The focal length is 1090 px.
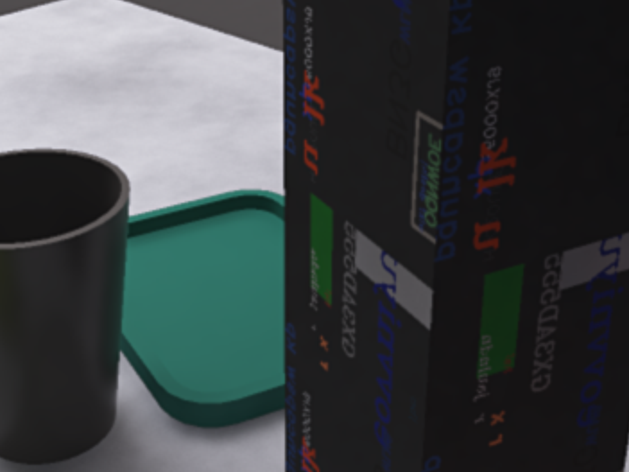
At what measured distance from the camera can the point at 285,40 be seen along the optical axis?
0.300 meters

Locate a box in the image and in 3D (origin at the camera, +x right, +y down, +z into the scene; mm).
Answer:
(473, 232), at (37, -1, 264)

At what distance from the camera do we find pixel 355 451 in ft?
1.062

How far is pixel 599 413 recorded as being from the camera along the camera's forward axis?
0.319m

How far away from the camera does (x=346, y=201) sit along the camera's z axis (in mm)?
292

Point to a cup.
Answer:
[31, 295]

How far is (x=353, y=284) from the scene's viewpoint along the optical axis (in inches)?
11.80

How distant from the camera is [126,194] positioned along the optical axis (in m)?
0.382
